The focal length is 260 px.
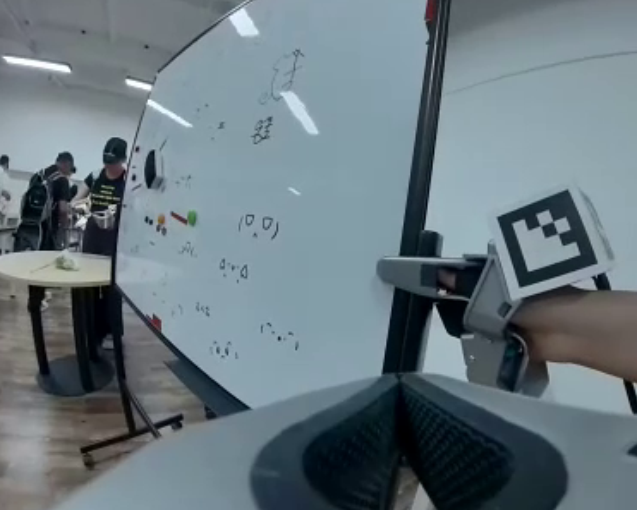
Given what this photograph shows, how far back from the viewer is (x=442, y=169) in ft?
4.229

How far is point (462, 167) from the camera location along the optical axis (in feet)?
3.855

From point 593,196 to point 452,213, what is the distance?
0.687 meters

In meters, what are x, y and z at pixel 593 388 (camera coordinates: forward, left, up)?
(0.561, -0.991, -0.543)

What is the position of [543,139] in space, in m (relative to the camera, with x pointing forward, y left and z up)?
(0.805, -0.967, 0.530)

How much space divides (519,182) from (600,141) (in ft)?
1.321

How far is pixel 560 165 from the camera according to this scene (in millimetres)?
742

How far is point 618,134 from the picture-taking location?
0.510 metres

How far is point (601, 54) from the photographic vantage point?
50.5 centimetres

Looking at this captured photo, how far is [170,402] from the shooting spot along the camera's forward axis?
1.635 m

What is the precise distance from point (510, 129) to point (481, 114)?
209 mm

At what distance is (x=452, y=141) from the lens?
4.052ft

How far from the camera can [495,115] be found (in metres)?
1.015

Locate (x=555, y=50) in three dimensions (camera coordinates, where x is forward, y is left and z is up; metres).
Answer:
(0.705, -1.076, 1.037)

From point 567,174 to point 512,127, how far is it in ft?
1.234

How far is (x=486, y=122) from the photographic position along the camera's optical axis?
1.057m

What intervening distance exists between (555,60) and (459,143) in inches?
26.59

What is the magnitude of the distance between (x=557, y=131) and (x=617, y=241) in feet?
1.826
